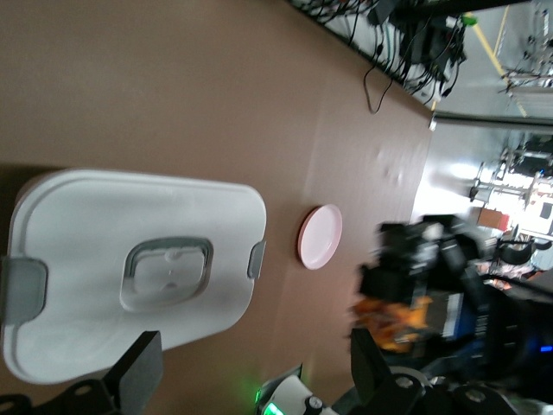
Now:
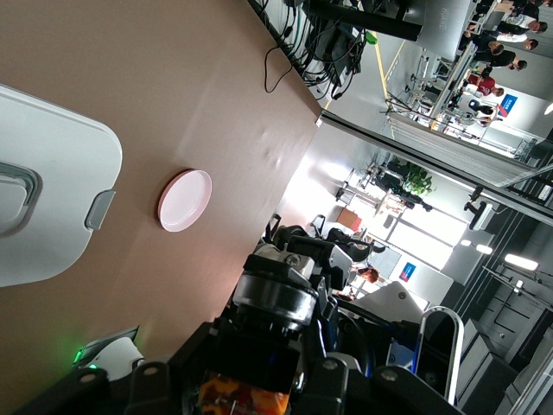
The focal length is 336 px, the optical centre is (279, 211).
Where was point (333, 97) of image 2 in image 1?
[442, 94]
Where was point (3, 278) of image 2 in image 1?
[199, 331]
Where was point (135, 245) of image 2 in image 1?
[285, 287]
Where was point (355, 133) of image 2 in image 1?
[475, 124]
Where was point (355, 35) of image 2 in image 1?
[451, 25]
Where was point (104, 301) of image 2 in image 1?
[269, 343]
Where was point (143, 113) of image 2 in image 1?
[269, 167]
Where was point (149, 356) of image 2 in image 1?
[318, 393]
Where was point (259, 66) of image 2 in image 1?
[360, 91]
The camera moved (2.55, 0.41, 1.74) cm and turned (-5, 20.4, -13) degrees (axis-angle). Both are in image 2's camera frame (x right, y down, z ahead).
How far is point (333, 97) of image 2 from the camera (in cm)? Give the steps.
In image 1: (442, 94)
Lens distortion: small
Corrected for the turn = (442, 94) rotated by (5, -20.4, 13) degrees = (337, 99)
Parallax in x = 337 - 333 = 4 px, too small to triangulate
Depth by eye: about 140.3 cm
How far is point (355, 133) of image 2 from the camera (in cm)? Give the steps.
In image 1: (475, 124)
Lens distortion: small
Corrected for the turn = (475, 124) rotated by (5, -20.4, 13) degrees = (356, 135)
Parallax in y = 135 - 133 = 2 px, too small to triangulate
Depth by eye: about 141.1 cm
